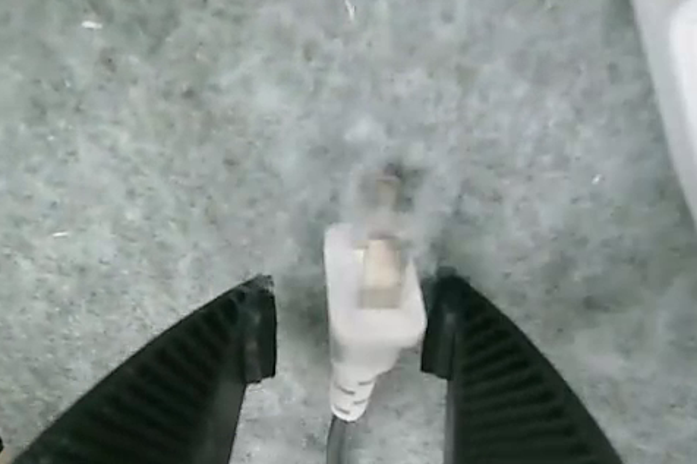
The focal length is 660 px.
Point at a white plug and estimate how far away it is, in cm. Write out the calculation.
Position in the image: (377, 313)
Endpoints: (330, 323), (425, 319)
Size in the image = √((425 − 330)² + (323 − 319)²) = 95 px
Real size ≈ 1.6 cm
Distance from the camera = focal length × real size ÷ size in the image = 660 × 1.6 ÷ 95 = 11.1 cm
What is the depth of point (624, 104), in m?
0.097
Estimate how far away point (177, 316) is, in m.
0.135
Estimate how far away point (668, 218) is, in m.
0.106
